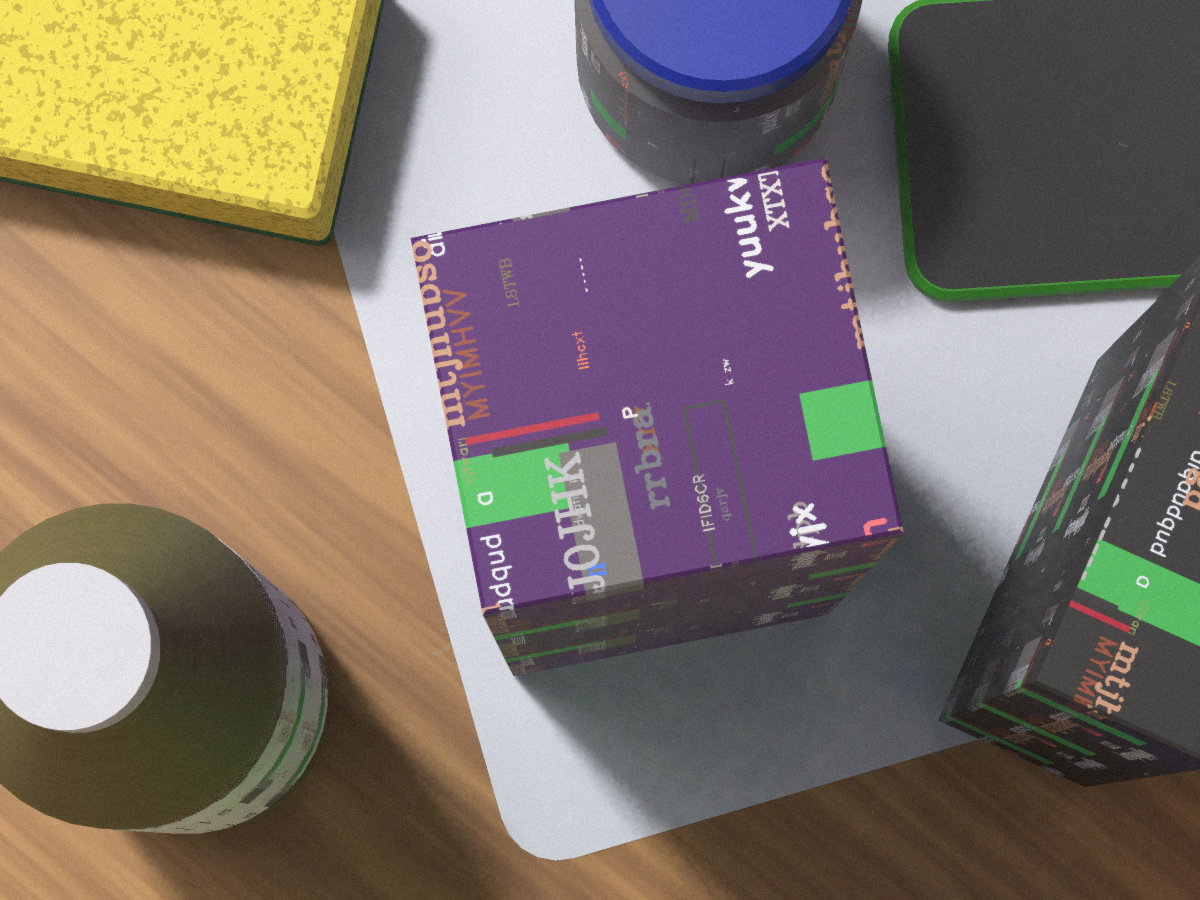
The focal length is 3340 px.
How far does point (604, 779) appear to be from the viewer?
2.575ft

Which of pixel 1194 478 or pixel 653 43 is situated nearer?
pixel 1194 478

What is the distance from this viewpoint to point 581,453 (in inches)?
23.30

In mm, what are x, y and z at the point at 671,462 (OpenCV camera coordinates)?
(13, 2, 592)

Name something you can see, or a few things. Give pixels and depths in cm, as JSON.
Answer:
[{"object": "box", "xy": [659, 415], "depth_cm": 59.3}]

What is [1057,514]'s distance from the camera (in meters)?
0.716

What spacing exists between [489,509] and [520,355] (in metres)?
0.028

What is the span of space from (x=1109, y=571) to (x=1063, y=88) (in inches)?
8.27

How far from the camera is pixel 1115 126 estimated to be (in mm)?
795

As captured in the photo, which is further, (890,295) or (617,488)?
(890,295)

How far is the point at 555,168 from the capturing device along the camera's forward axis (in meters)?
0.803

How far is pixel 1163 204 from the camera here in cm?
79.3

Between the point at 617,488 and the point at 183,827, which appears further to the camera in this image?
the point at 183,827

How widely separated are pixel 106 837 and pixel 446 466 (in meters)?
0.118

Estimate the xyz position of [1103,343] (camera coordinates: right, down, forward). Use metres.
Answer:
(0.120, -0.025, 0.797)

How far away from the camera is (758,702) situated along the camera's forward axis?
0.787 metres

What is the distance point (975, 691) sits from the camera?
0.721 metres

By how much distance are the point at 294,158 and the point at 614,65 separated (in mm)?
84
